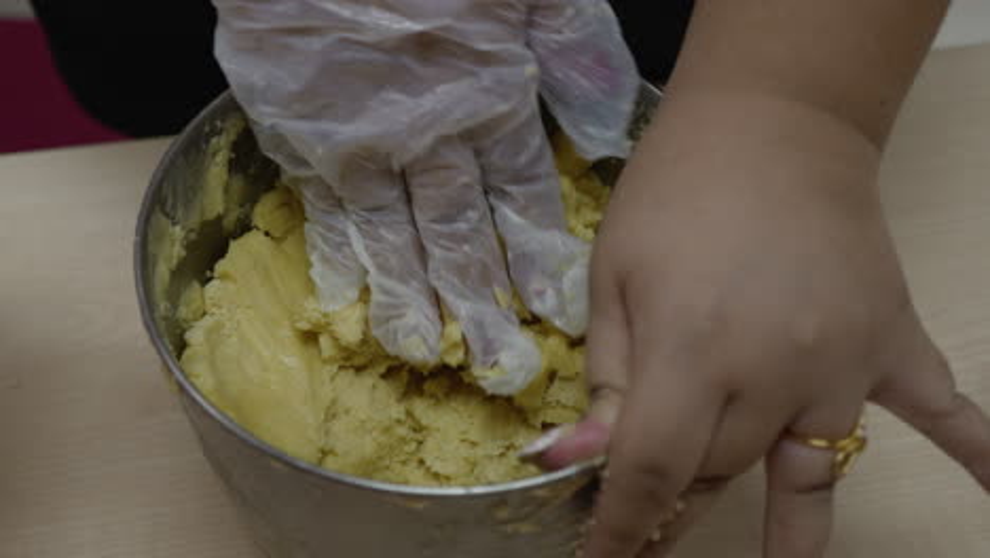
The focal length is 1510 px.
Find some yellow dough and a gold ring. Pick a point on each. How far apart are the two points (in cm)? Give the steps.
Yellow dough: at (352, 373), depth ≈ 47.6 cm
Gold ring: at (838, 447), depth ≈ 39.7 cm
Offset across the image ≈ 13.6 cm
Depth offset = 47.6 - 39.7 = 7.9 cm
Straight-line distance = √(offset across the image² + depth offset²) = √(13.6² + 7.9²) = 15.7 cm
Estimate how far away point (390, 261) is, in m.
0.464
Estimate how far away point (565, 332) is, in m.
0.464
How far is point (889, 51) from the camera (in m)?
0.423
